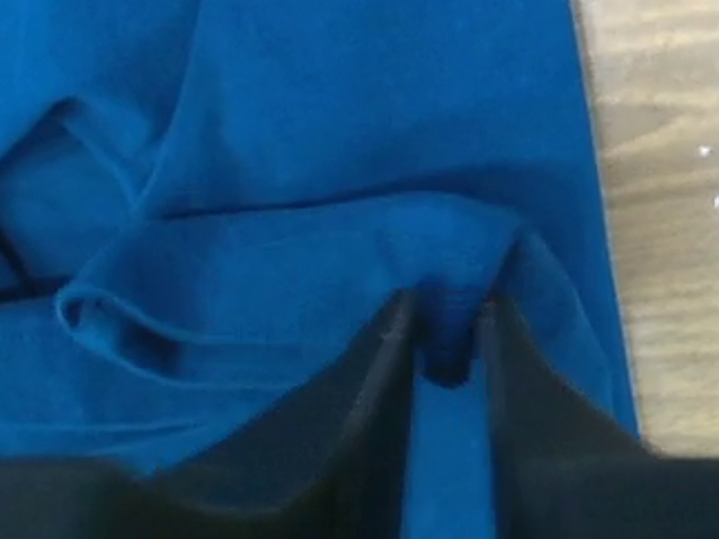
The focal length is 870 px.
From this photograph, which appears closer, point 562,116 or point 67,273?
point 562,116

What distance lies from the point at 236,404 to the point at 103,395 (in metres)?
0.03

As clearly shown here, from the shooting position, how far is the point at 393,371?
112 millimetres

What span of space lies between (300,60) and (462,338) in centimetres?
6.2

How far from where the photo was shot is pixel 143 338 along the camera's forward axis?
18.0 cm

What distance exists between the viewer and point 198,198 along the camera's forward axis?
7.27 inches

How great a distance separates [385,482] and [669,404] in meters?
0.10

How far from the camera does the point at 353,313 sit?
0.17m

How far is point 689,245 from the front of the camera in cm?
17.1

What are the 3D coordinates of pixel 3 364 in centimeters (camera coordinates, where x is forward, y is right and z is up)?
(20.0, -7.5, -2.0)

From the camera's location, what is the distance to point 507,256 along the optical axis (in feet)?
0.52

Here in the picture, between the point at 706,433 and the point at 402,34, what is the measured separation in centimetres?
10.6

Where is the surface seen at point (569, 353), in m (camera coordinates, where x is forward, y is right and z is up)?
(0.167, 0.041, -0.016)

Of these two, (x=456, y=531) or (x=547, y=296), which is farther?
(x=456, y=531)

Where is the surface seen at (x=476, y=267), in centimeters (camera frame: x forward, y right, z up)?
(15.7, 2.1, 0.0)

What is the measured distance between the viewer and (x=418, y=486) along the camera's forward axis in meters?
0.20

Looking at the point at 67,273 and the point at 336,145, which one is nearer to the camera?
the point at 336,145

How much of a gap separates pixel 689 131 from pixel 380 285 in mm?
68

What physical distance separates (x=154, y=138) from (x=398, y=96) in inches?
1.96

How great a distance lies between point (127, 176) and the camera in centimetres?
18.6

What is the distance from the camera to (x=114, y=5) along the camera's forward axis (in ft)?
0.56
